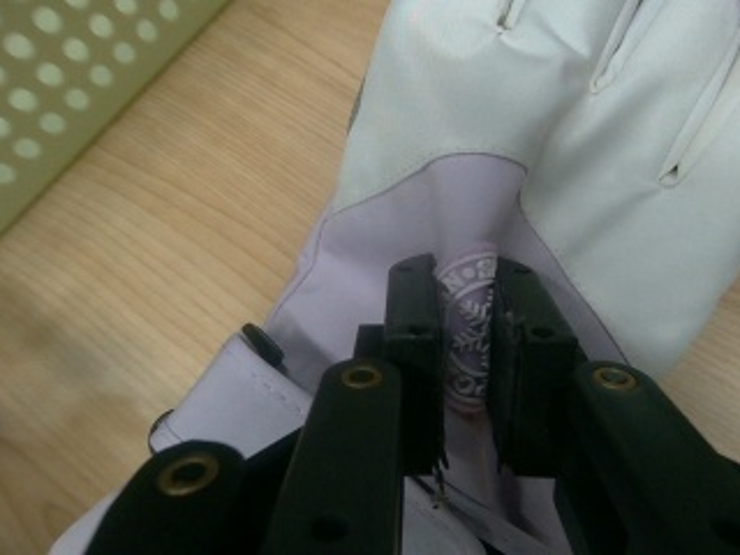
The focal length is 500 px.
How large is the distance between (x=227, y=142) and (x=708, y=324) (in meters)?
0.212

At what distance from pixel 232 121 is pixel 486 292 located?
0.599 feet

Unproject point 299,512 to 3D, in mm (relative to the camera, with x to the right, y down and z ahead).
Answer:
(-7, 23, 49)

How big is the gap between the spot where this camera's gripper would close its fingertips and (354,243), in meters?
0.035

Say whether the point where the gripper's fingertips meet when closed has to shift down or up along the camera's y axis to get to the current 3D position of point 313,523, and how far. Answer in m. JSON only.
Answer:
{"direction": "down", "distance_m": 0.017}

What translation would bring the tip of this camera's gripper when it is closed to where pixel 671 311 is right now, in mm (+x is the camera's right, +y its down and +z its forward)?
(54, 2, 3)

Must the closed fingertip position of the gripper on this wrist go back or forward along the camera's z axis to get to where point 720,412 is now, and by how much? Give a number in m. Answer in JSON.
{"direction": "forward", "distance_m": 0.047}

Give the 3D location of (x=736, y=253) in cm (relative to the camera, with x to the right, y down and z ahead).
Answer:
(8.2, -0.5, 10.6)

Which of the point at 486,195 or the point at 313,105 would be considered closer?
the point at 486,195

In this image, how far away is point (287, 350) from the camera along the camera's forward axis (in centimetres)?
16.3

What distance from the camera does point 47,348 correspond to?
0.217 meters

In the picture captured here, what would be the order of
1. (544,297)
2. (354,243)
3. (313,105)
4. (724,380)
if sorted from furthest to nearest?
1. (313,105)
2. (724,380)
3. (354,243)
4. (544,297)

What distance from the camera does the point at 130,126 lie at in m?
0.251

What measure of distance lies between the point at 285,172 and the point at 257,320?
67 mm

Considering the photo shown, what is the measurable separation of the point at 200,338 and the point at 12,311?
89mm

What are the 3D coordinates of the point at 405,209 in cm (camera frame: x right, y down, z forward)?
(0.8, -1.6, 11.6)

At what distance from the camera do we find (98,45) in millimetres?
227

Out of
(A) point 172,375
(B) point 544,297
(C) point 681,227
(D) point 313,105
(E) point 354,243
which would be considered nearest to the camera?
(B) point 544,297

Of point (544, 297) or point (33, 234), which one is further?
point (33, 234)

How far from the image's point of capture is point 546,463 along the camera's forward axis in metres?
0.078

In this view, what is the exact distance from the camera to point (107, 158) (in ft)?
0.809

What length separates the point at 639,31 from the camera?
0.101 metres

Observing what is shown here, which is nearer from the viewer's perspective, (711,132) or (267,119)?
(711,132)

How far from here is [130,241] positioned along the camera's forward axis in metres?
0.228

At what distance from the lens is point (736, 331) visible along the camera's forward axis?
16.5 centimetres

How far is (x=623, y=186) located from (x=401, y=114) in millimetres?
52

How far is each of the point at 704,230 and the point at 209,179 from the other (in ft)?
0.640
